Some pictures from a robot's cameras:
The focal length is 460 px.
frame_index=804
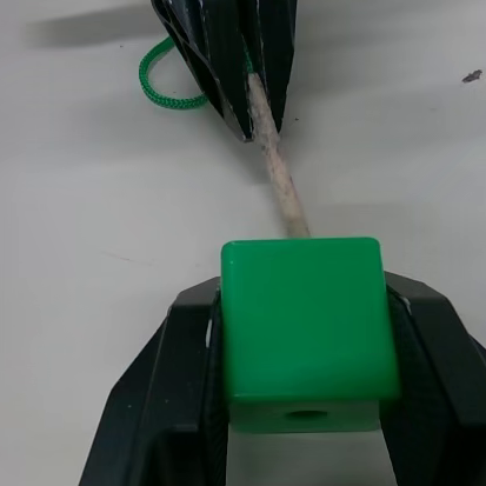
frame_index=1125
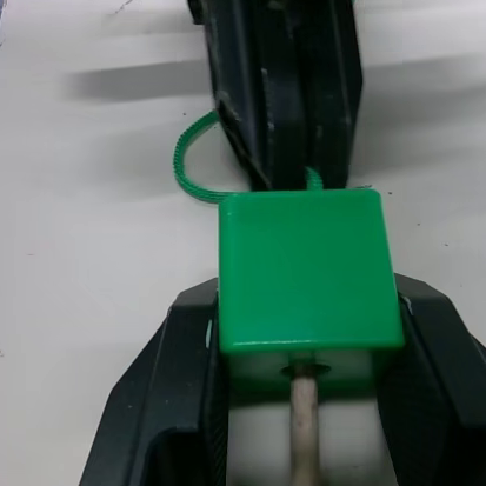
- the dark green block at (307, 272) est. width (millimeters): 28
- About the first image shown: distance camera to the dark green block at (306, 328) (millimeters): 73
